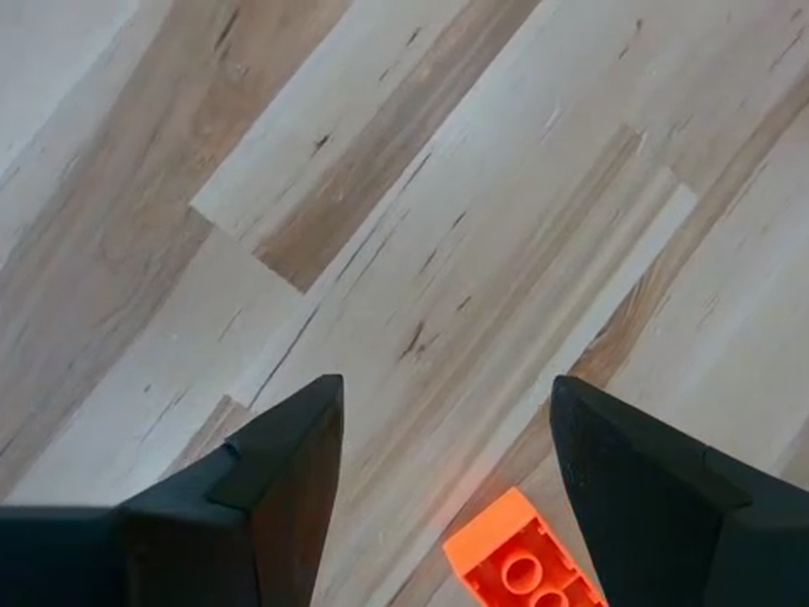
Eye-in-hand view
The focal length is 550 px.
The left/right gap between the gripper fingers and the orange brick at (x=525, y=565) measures 3 centimeters right.
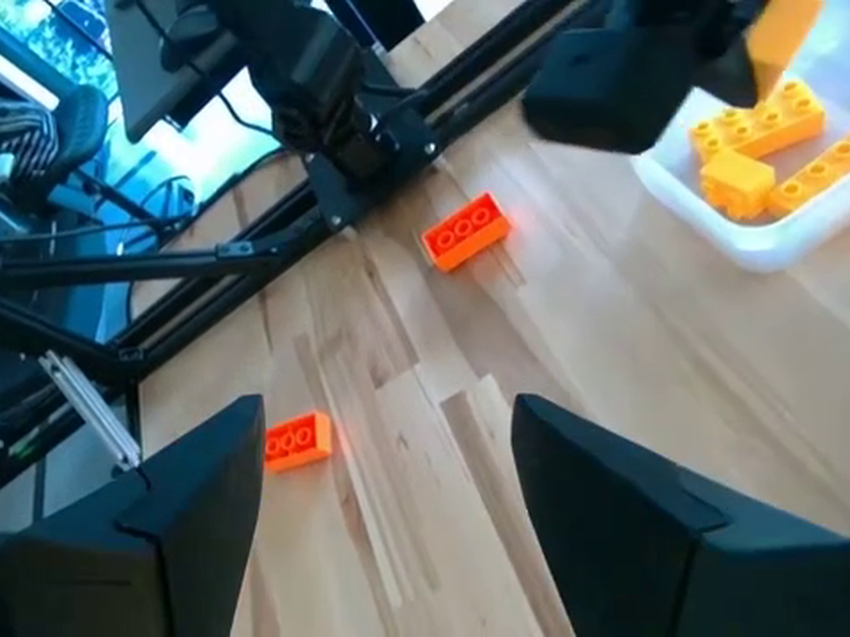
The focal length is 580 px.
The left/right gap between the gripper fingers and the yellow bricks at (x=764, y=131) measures 25 centimeters right.
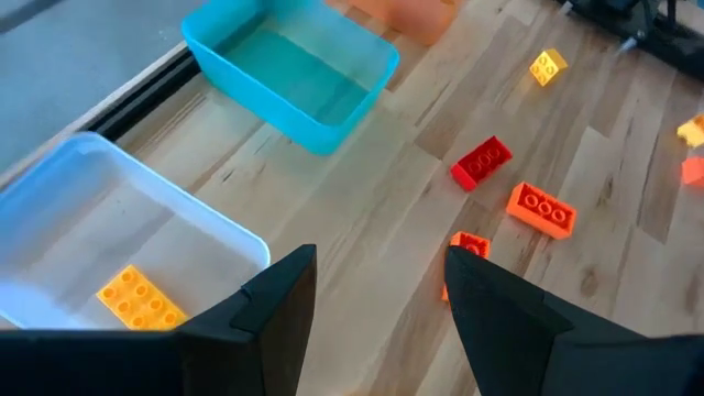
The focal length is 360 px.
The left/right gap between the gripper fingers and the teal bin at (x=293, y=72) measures 8 centimeters left.
